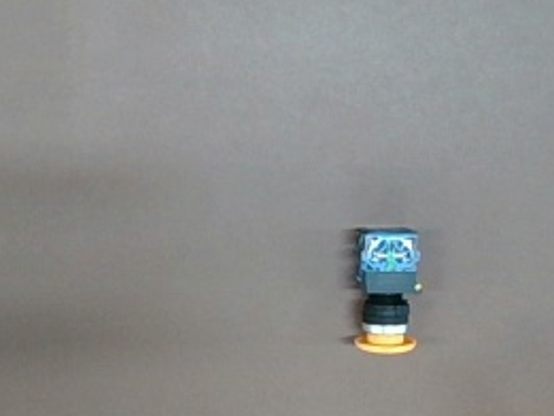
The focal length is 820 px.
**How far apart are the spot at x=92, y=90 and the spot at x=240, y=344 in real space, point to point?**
The real-world distance between the spot at x=92, y=90 and the spot at x=240, y=344 is approximately 7.4in.

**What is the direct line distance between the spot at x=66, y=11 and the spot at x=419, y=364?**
In the real scene, the spot at x=66, y=11 and the spot at x=419, y=364 are separated by 12.5in, point to point.

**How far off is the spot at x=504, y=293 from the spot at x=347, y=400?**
The spot at x=347, y=400 and the spot at x=504, y=293 sit about 4.9in from each other.

